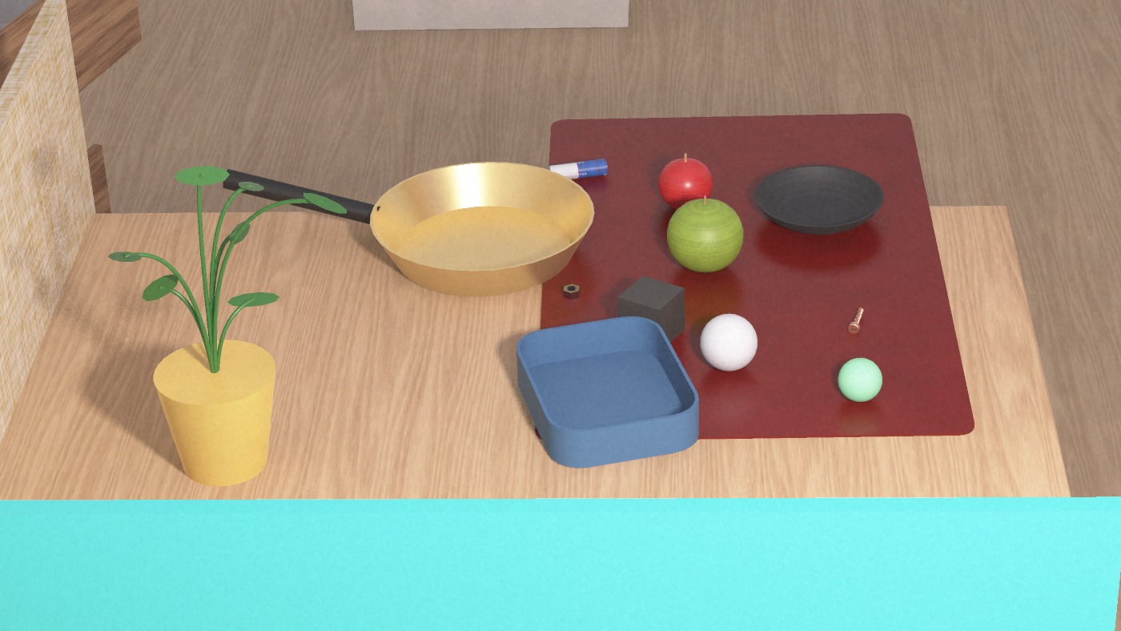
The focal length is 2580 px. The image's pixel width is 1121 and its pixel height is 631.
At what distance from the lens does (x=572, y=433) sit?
7.886 ft

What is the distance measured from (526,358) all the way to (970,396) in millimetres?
436

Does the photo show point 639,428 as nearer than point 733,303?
Yes

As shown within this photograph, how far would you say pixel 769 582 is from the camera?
2177 millimetres

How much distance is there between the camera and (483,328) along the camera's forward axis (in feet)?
8.683

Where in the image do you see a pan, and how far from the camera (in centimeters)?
[466, 224], 282.2 centimeters

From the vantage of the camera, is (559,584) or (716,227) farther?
(716,227)

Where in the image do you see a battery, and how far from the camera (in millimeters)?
[581,169], 2902 millimeters

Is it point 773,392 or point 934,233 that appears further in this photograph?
point 934,233

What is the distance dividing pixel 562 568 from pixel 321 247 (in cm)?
73.4

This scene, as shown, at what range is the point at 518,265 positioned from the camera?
8.728 ft

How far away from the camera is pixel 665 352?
2539 mm

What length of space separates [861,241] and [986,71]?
1.914m

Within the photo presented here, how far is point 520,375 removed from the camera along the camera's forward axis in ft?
8.295

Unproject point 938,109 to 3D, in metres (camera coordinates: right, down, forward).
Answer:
(0.655, -0.358, 4.480)

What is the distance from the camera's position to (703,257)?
268.5 centimetres

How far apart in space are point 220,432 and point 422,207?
53.6 cm

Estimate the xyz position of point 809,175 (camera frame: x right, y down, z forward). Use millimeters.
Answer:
(275, -155, 2859)

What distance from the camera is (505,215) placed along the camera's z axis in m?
2.836
